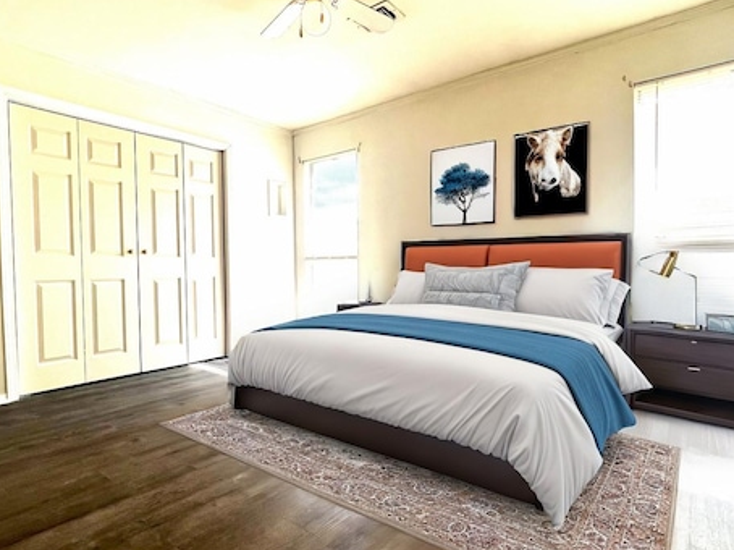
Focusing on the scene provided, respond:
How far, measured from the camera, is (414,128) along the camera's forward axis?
451cm

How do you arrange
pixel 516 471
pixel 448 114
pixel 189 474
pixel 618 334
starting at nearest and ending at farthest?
pixel 516 471
pixel 189 474
pixel 618 334
pixel 448 114

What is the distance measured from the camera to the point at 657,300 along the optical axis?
10.4 ft

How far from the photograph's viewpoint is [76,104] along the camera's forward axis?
3666mm

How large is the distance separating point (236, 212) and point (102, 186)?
4.47 feet

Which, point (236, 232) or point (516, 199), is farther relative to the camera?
point (236, 232)

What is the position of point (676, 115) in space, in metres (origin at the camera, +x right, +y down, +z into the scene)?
(2.25, -1.15, 3.10)

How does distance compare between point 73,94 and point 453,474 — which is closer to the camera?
point 453,474

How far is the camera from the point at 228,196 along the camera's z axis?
482 centimetres

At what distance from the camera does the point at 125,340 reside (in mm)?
4067

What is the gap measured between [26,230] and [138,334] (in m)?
1.26

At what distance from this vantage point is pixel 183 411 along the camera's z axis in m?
3.09

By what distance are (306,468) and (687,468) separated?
76.2 inches

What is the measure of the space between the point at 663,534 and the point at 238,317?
430 cm

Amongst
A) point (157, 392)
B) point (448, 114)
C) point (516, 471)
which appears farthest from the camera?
point (448, 114)

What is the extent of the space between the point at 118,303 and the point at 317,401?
103 inches

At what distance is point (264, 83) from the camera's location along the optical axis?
4111 mm

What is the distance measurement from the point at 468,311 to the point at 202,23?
2.78m

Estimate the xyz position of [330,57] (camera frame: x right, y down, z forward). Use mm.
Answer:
(-297, -1798, 3594)

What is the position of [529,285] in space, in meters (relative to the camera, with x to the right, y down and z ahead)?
(1.27, 0.08, 3.30)

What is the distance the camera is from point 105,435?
8.73 ft

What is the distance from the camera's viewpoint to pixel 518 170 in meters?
3.84

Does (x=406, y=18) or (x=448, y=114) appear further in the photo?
(x=448, y=114)
